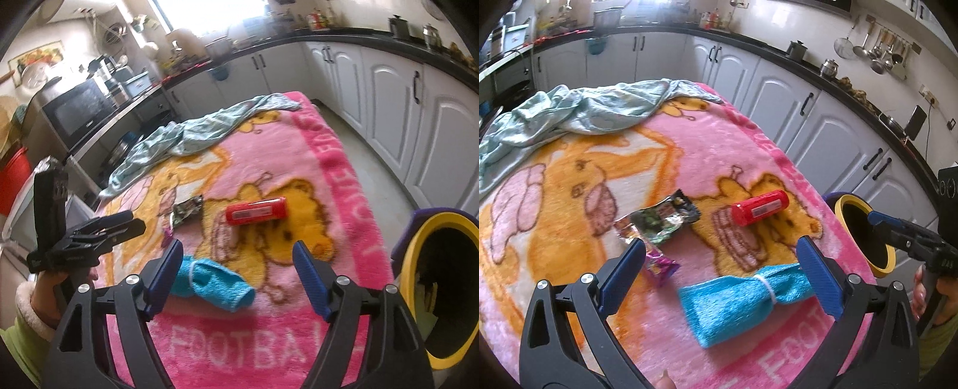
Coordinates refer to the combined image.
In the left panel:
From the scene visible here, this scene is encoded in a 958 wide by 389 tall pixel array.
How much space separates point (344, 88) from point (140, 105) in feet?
5.538

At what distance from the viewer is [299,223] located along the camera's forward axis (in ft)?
0.795

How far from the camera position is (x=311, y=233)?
8.84 inches

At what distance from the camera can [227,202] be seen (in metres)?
0.323

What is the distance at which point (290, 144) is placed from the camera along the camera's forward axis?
1.189ft

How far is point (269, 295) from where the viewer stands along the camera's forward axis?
19.2 cm

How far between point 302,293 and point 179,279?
0.153 m

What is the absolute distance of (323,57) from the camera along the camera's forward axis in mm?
883

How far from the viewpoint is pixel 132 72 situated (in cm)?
113.5

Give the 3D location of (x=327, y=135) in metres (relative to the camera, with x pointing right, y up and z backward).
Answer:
(0.189, 0.129, -0.339)

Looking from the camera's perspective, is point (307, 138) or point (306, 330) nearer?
point (306, 330)

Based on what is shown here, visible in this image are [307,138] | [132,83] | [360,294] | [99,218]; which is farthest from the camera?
[132,83]

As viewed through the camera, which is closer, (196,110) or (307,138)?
(307,138)

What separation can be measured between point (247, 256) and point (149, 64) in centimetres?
199.0

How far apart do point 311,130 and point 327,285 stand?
37.3 centimetres

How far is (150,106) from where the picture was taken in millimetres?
1423

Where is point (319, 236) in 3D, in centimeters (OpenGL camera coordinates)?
(10.6, -5.1, -21.7)
